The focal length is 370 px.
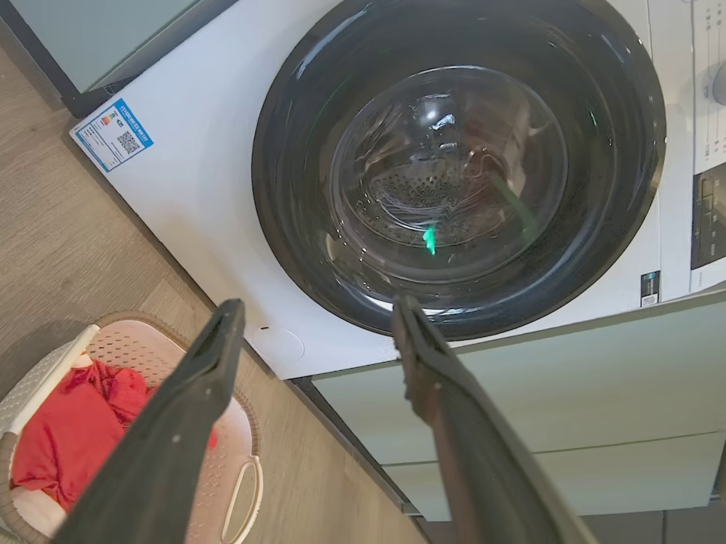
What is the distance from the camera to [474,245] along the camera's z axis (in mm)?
545

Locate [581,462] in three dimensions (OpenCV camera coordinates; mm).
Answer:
(510, 448, 912)

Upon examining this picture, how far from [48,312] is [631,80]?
693 millimetres

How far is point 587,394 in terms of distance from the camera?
0.746 metres

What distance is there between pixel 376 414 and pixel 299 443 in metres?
0.189

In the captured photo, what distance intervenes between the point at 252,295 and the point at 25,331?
1.046 ft

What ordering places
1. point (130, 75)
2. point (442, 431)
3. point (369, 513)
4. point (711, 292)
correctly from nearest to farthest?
point (442, 431) < point (130, 75) < point (711, 292) < point (369, 513)

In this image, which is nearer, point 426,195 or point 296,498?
point 426,195

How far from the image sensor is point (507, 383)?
2.450ft

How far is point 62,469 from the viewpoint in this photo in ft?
1.161

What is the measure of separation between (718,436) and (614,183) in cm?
69.9

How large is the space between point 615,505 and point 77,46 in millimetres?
1514

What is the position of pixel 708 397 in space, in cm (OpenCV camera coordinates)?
(62.4, 22.7, 70.4)

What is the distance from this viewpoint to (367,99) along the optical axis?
0.423 m

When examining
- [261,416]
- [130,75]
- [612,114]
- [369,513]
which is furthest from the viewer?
[369,513]

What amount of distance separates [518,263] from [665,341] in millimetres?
312

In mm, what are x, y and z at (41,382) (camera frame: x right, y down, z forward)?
(-269, 94, 284)

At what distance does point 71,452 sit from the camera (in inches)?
14.33

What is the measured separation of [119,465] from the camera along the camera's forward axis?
59 mm

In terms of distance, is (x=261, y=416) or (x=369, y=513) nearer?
(x=261, y=416)

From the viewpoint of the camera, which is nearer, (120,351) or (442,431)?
(442,431)

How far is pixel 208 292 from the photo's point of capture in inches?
25.83

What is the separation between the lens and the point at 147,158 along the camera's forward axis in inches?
19.47
